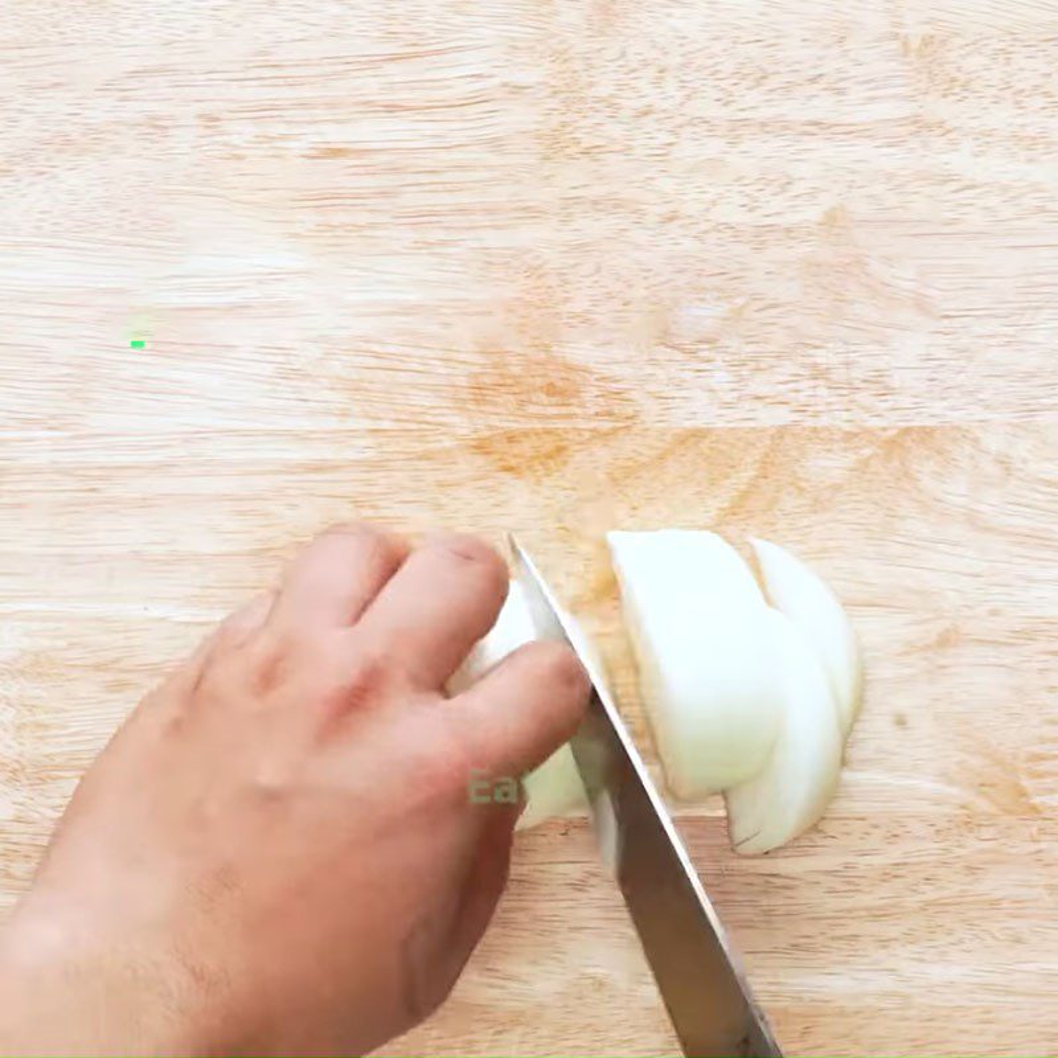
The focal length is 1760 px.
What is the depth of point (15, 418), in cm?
51.2
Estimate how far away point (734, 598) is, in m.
0.48
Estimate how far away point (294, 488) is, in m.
0.51
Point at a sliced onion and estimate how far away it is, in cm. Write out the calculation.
Pixel: (698, 656)
Opposite edges: (669, 532), (728, 786)
Apparent span = √((728 - 669)² + (786 - 532)²) = 261 px
Real span ≈ 7.0 cm
Depth = focal length · real span / apparent span = 1760 · 7.0 / 261 = 47.2 cm
